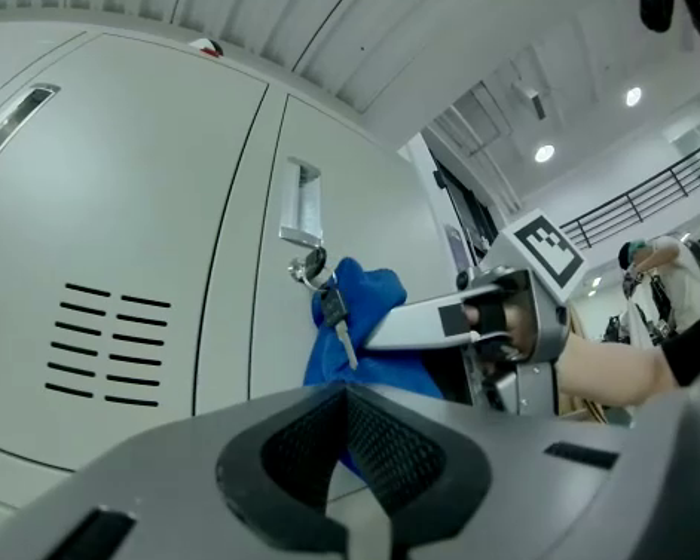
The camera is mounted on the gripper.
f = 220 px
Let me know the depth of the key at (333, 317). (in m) 0.136 m
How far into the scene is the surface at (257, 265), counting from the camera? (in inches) 6.1 in
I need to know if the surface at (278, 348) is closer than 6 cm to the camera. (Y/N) N
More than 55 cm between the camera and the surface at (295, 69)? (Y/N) Y
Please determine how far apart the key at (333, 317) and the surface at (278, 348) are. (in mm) 45 mm
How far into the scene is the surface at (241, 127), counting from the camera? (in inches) 7.4 in
